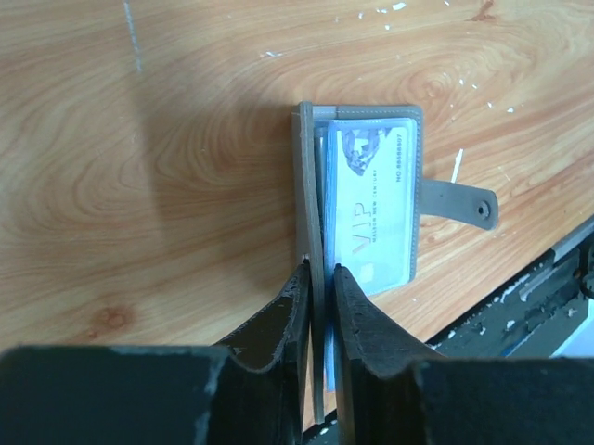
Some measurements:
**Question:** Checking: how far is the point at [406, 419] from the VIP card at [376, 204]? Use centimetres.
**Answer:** Roughly 16.7 centimetres.

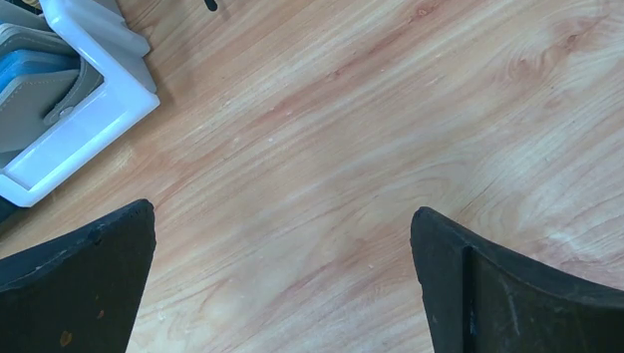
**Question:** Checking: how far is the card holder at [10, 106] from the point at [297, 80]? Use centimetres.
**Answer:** Roughly 14.8 centimetres.

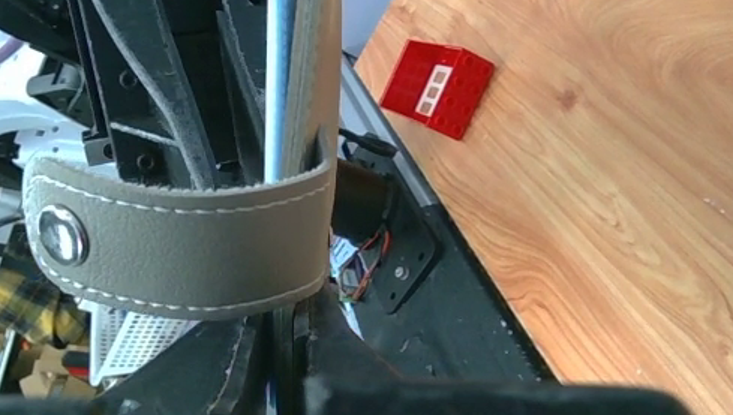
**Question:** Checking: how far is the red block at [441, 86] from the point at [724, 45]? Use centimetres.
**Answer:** Roughly 20.4 centimetres.

